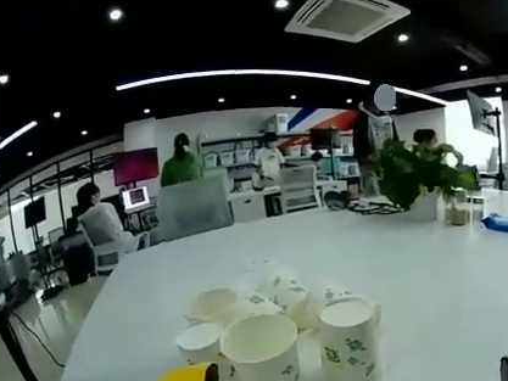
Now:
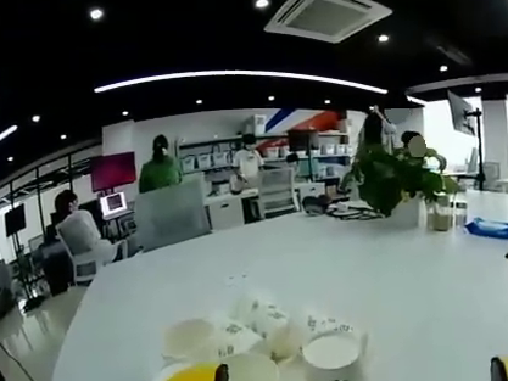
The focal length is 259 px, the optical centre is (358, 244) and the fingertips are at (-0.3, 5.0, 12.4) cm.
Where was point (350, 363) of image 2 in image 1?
[362, 322]
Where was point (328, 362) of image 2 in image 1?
[341, 322]
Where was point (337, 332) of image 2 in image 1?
[352, 300]
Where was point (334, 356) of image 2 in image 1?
[347, 317]
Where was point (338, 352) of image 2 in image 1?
[351, 314]
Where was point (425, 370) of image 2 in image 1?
[435, 345]
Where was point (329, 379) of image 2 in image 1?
[341, 338]
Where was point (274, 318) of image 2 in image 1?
[295, 292]
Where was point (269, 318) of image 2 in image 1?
[290, 292]
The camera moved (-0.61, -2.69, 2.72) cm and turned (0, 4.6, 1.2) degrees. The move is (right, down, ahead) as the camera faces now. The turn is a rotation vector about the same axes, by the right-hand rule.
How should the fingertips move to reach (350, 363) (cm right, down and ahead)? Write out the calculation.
Match in image 1: (362, 322)
Lens distortion: too large to triangulate
Estimated depth ≈ 19.3 cm
Right of the camera ≈ -0.7 cm
Down from the camera ≈ 9.6 cm
Offset = (right, down, depth) - fingertips = (-0.7, 9.6, 19.3) - (-0.3, 5.0, 12.4) = (-0.4, 4.6, 6.9) cm
If I closed now, would that point be between the fingertips? no
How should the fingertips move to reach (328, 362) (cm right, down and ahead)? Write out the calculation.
Match in image 1: (341, 322)
Lens distortion: too large to triangulate
Estimated depth ≈ 19.5 cm
Right of the camera ≈ -2.5 cm
Down from the camera ≈ 9.7 cm
Offset = (right, down, depth) - fingertips = (-2.5, 9.7, 19.5) - (-0.3, 5.0, 12.4) = (-2.2, 4.7, 7.1) cm
If I closed now, would that point be between the fingertips? no
